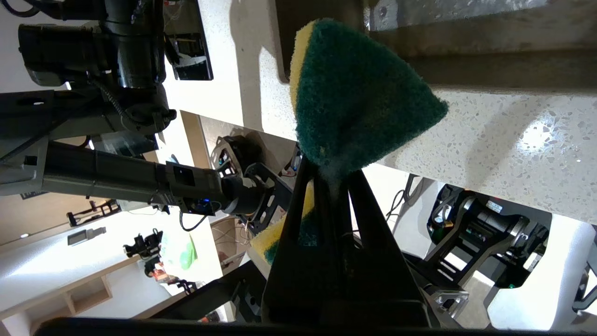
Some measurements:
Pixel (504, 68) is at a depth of 32.7 centimeters.
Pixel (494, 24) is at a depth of 41.4 centimeters.
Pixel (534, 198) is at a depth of 25.9 centimeters.
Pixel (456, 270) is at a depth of 88.4 centimeters.
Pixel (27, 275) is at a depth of 287.5 centimeters.
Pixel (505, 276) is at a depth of 101.7 centimeters.
